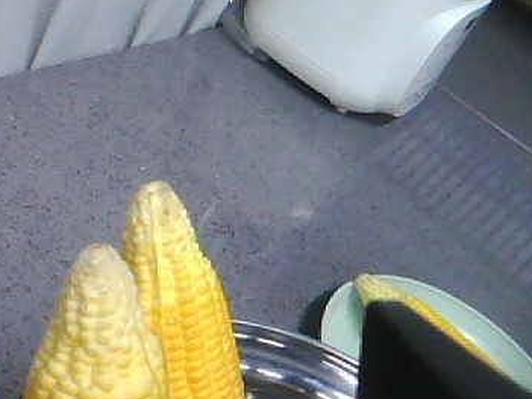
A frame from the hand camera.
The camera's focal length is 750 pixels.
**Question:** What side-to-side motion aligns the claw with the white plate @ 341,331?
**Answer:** Right 0.133m.

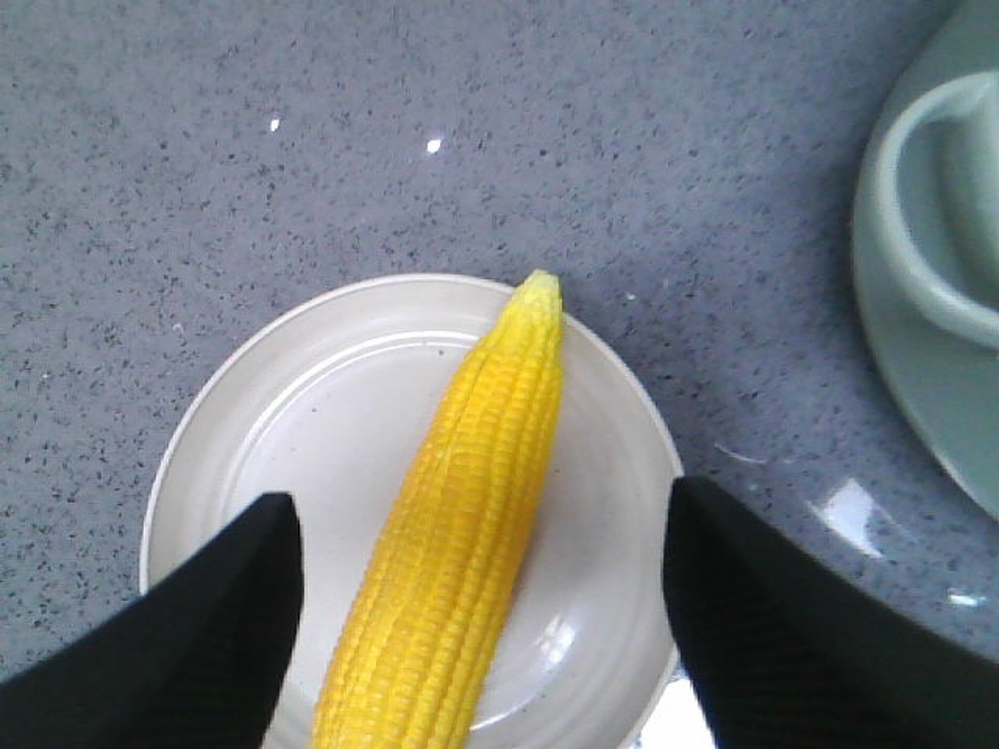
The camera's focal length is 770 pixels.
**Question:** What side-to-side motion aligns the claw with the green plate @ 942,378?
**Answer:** Right 0.141m.

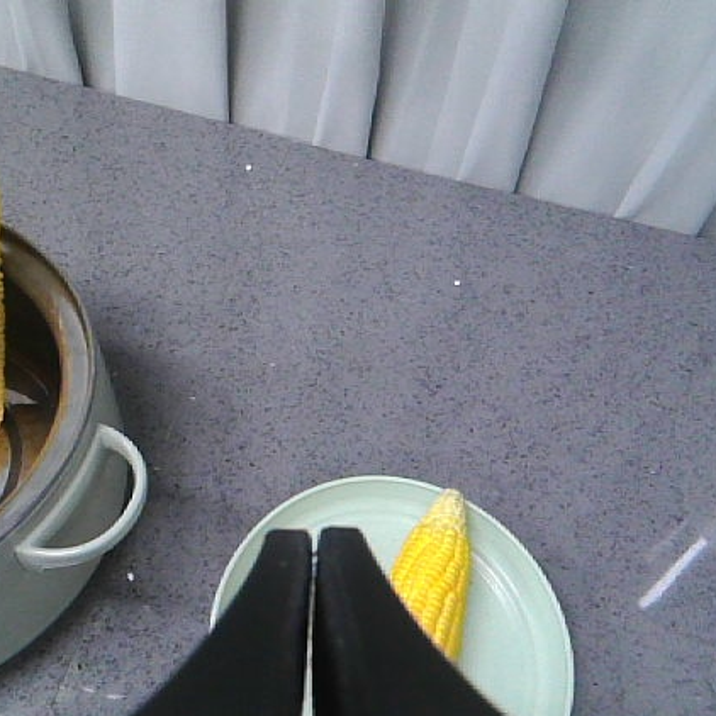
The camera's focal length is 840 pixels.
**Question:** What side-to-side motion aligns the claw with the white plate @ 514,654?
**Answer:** Right 0.112m.

